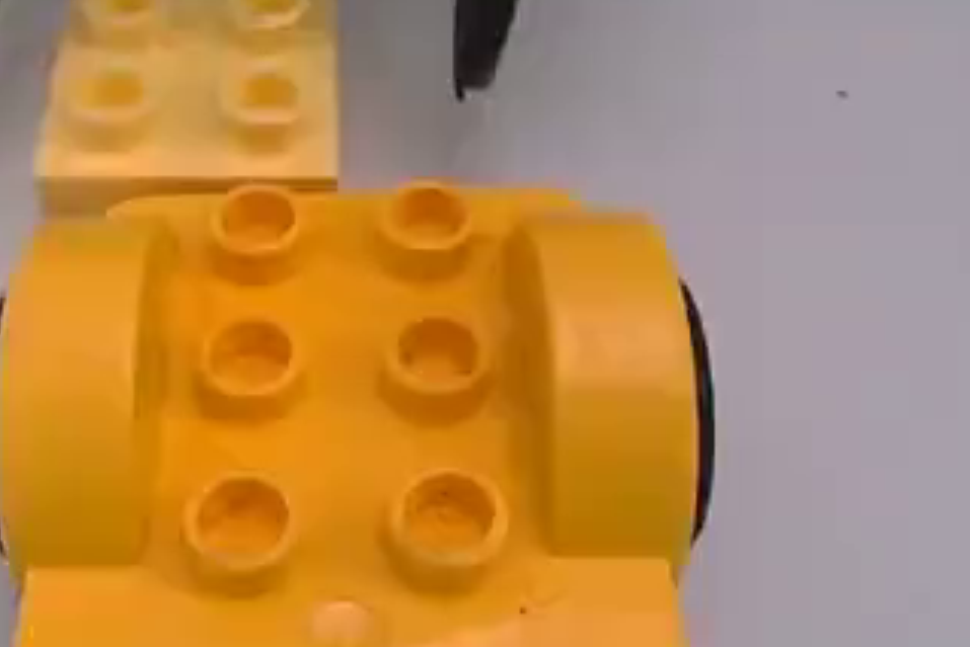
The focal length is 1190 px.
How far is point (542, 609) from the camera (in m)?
0.091
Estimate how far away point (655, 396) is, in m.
0.093
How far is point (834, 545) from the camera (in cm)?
12.2
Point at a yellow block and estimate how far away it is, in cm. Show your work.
Pixel: (193, 80)
Edges: (50, 95), (336, 95)
Size in the image = 336 - 50 = 286 px
True size ≈ 3.1 cm
Depth = focal length · true size / size in the image = 1190 · 3.1 / 286 = 12.9 cm
